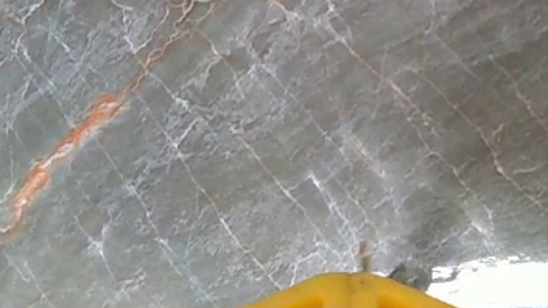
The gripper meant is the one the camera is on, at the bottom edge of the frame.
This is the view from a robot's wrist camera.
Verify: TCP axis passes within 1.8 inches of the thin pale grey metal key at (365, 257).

Yes.

